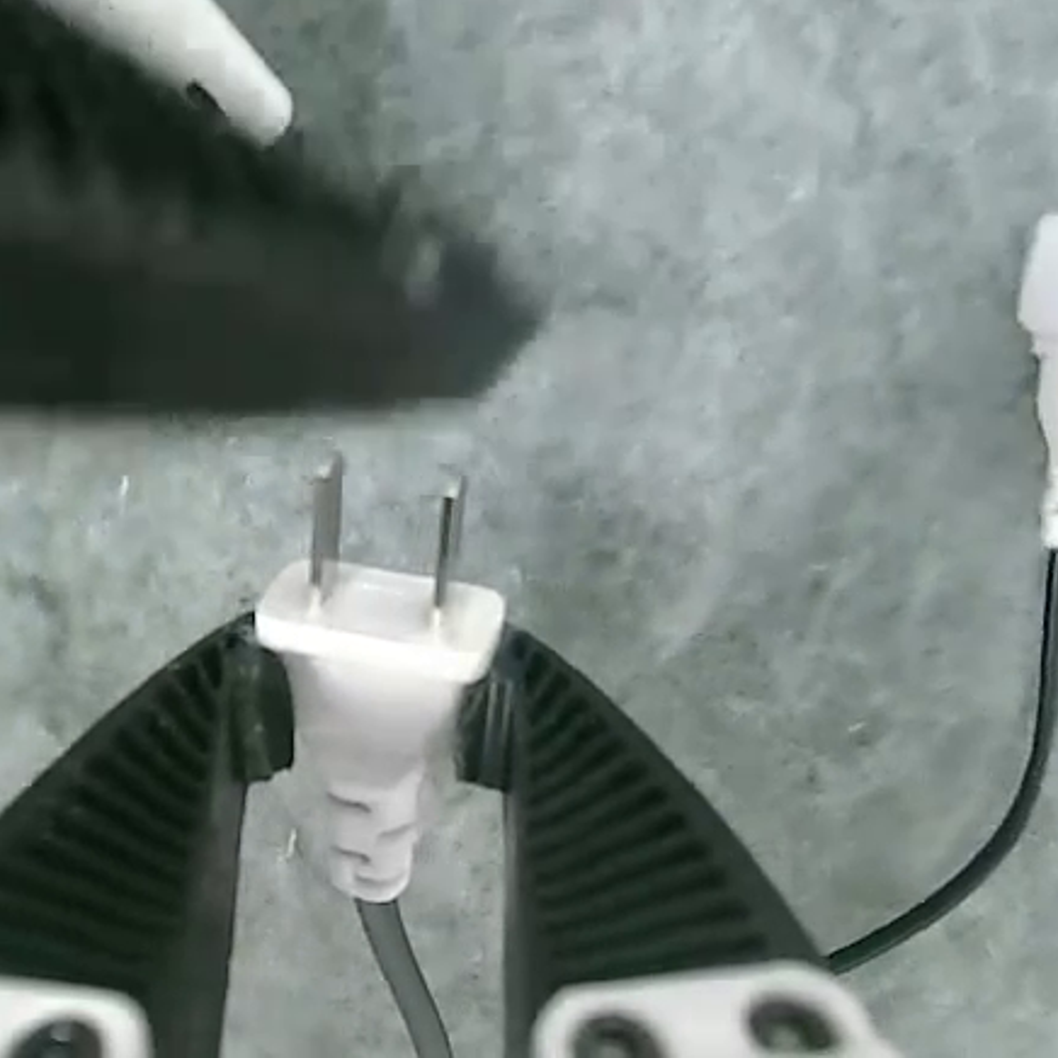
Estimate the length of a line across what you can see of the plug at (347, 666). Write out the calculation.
Actual size ≈ 2.3 cm
Edges: (258, 633), (458, 708)
Size in the image = √((458 - 258)² + (708 - 633)²) = 214 px
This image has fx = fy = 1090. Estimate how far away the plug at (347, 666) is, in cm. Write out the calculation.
Depth = focal length × actual size / size in the image = 1090 × 2.3 / 214 = 11.7 cm
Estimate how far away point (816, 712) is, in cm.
21.4
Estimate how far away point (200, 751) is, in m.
0.105
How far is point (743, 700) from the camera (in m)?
0.211
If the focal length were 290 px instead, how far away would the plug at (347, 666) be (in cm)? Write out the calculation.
Depth = focal length × actual size / size in the image = 290 × 2.3 / 214 = 3.1 cm
